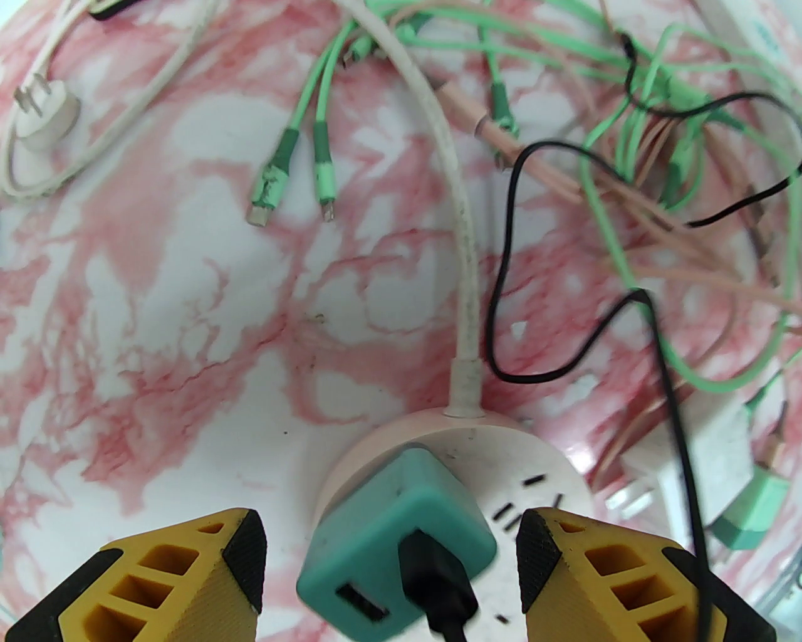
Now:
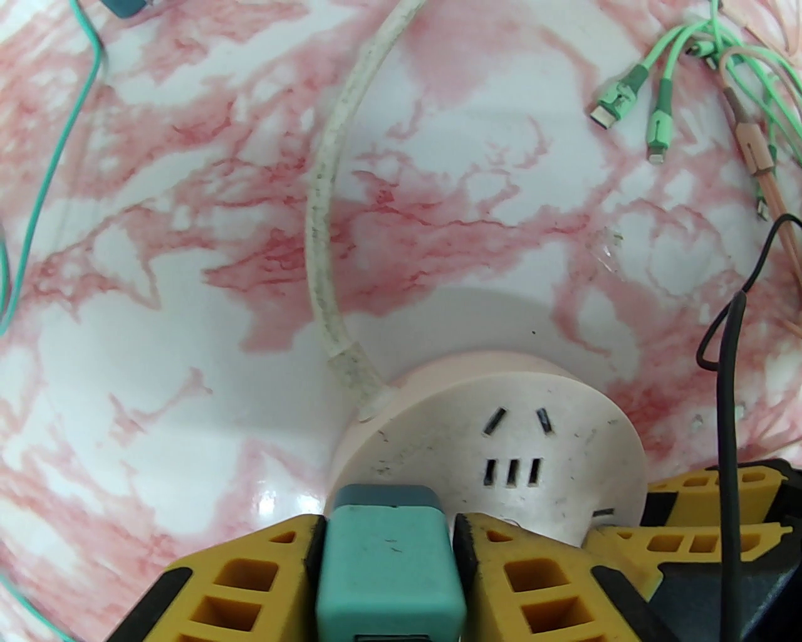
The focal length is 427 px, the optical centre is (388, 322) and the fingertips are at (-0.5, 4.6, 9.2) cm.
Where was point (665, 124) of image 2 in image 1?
[325, 175]
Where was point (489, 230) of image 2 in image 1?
[213, 372]
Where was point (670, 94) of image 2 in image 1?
[327, 136]
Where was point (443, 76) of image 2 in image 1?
[138, 266]
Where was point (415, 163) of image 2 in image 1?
[146, 349]
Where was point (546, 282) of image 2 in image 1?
[274, 389]
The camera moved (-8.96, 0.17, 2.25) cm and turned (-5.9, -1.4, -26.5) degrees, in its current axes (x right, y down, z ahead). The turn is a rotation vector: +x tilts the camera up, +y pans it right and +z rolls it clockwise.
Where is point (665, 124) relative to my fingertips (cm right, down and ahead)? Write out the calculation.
Match in image 1: (325, 175)
Lens distortion: too large to triangulate
Depth: about 11.3 cm
Right of the camera: about 10.0 cm
Down from the camera: about -7.1 cm
Offset = (right, down, depth) - fingertips = (10.0, -7.1, 11.3) - (-0.5, 4.6, 9.2) = (10.5, -11.7, 2.1) cm
Is that point where the fingertips would close? no
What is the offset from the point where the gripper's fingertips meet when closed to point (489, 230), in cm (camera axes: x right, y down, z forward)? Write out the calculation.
Match in image 1: (213, 372)
Lens distortion: too large to triangulate
Depth: about 12.4 cm
Right of the camera = (x - centre x) * depth / focal length = (489 - 388) * 12.4 / 427 = 2.9 cm
Down from the camera = (y - centre y) * depth / focal length = (230 - 322) * 12.4 / 427 = -2.7 cm
Offset = (right, down, depth) - fingertips = (2.9, -2.7, 12.4) - (-0.5, 4.6, 9.2) = (3.4, -7.3, 3.2) cm
Is that point where the fingertips would close? no
